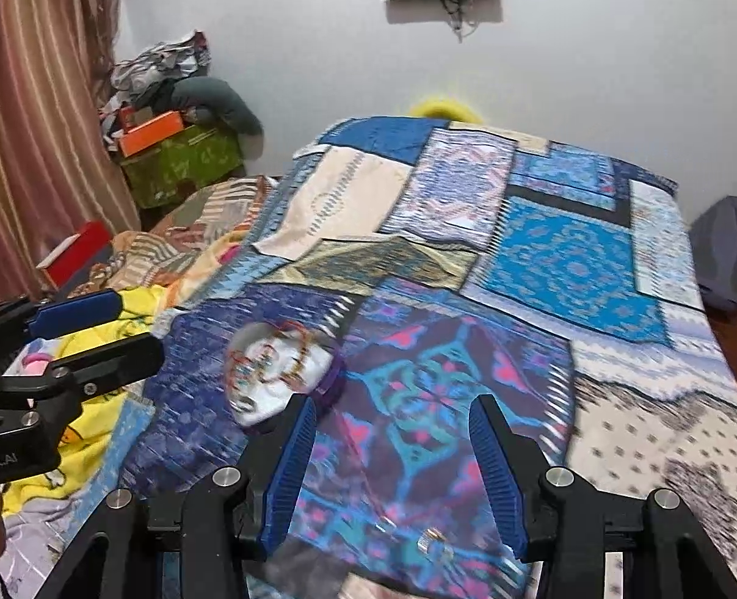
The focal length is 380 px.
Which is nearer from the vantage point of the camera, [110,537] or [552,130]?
[110,537]

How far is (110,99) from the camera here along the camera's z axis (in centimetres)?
151.1

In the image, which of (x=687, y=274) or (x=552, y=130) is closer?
(x=687, y=274)

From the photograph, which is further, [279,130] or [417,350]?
[279,130]

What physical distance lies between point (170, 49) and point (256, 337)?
165.5 centimetres

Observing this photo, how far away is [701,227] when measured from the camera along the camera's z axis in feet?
3.21

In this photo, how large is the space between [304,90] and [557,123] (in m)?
1.04

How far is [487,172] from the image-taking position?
623mm

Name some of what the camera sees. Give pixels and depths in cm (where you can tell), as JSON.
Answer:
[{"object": "tin", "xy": [277, 371], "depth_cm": 29.3}, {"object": "striped curtain", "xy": [3, 90]}, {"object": "grey bag", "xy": [723, 256]}]

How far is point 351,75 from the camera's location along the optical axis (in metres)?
1.33

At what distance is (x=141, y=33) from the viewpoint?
143.4cm

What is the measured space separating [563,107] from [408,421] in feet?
4.30

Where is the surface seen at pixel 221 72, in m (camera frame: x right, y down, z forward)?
(-0.720, -1.100, 1.491)

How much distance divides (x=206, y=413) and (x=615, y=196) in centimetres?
67.5

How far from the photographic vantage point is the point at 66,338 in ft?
1.60

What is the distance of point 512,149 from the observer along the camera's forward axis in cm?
64.8

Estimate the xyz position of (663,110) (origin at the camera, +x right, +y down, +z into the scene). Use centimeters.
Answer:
(102.0, -68.0, 89.7)

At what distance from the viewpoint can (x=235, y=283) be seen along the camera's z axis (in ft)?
1.44
